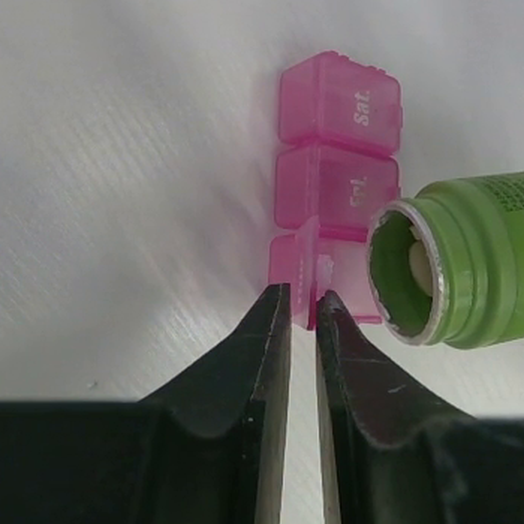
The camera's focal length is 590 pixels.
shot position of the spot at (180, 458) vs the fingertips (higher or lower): Lower.
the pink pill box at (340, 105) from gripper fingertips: 7.0 cm.
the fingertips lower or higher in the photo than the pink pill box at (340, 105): Lower.
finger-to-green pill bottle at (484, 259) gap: 4.9 cm.
